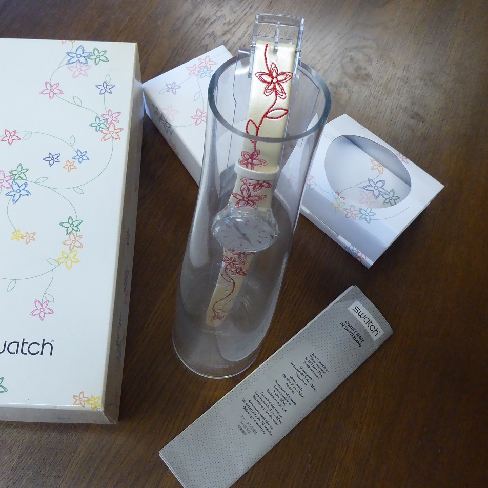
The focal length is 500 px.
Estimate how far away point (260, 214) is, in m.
0.249
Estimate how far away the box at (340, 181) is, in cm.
49.0
